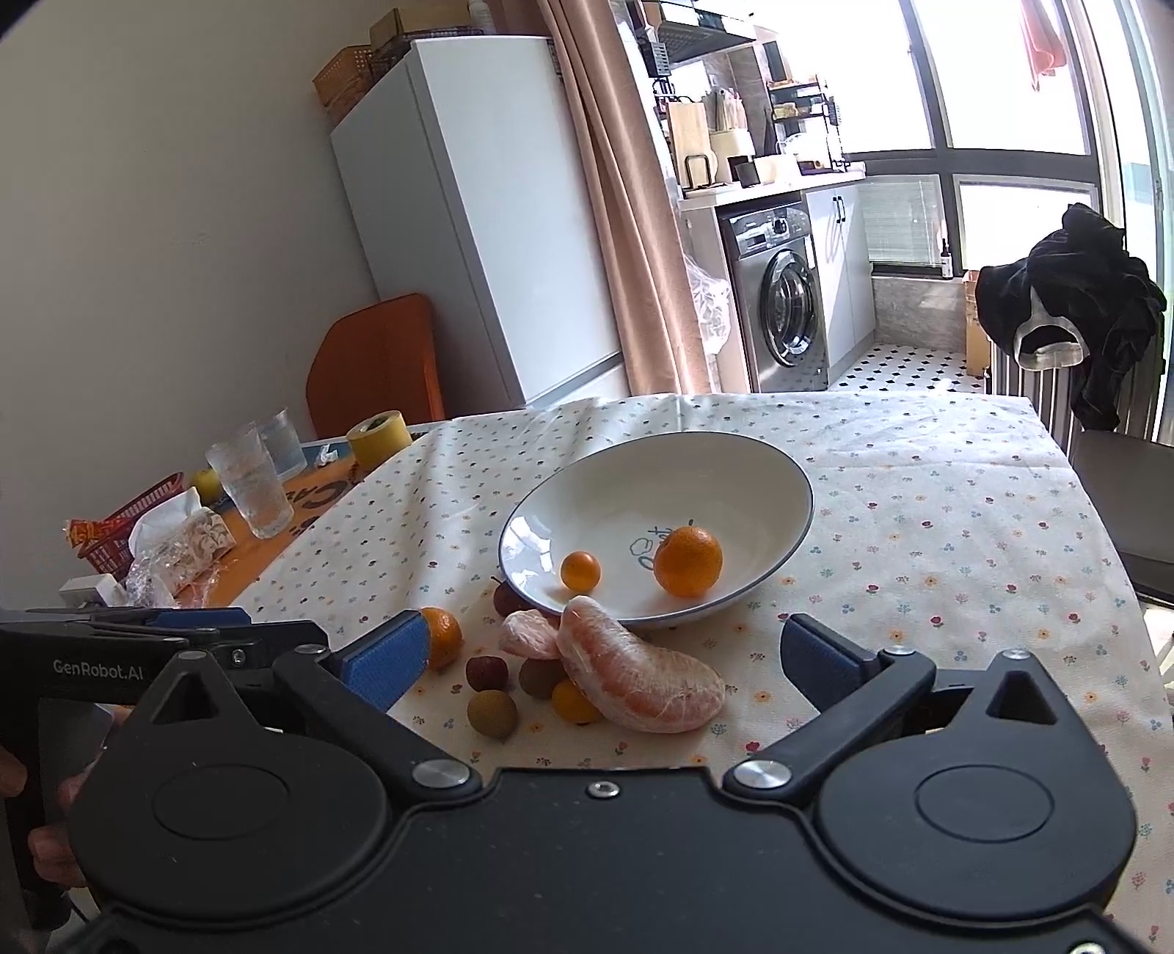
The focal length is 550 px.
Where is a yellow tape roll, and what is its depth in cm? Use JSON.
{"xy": [378, 436], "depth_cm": 64.7}
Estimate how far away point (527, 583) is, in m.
0.336
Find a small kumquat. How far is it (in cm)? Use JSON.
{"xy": [581, 572], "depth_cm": 34.2}
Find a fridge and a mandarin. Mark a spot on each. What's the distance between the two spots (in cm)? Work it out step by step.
Fridge: pixel (475, 221), depth ~ 100.9 cm
Mandarin: pixel (686, 561), depth ~ 30.4 cm
Difference across the image ~ 65.6 cm
Depth difference = 100.9 - 30.4 = 70.5 cm
Straight-line distance = sqrt(difference across the image**2 + depth difference**2) = sqrt(65.6**2 + 70.5**2) = 96.3 cm
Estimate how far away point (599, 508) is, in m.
0.420
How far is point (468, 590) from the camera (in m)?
0.392
